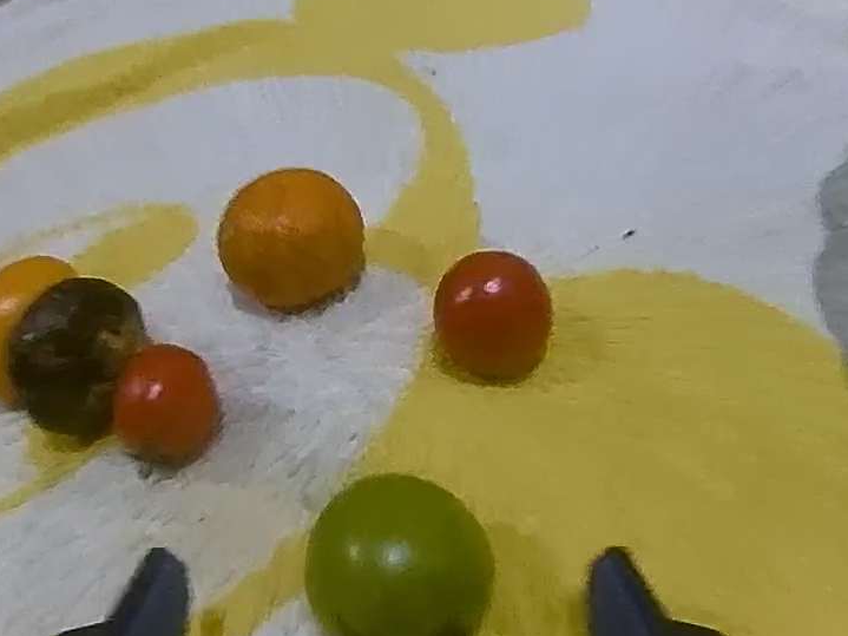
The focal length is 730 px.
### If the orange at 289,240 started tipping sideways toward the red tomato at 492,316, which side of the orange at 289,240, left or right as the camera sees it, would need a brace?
Right.

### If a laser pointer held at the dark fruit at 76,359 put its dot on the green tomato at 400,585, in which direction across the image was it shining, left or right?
Right.

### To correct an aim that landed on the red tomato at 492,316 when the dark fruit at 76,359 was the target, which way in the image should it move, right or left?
Left.

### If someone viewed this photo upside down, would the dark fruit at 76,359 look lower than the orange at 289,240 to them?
No.

